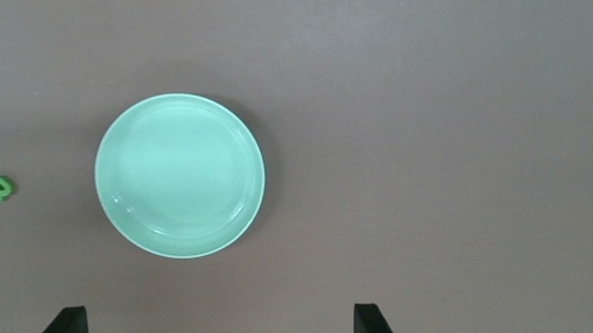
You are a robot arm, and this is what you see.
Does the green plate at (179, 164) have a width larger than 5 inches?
Yes.
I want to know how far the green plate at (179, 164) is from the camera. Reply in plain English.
From where the picture was taken, the green plate at (179, 164) is about 0.545 meters away.
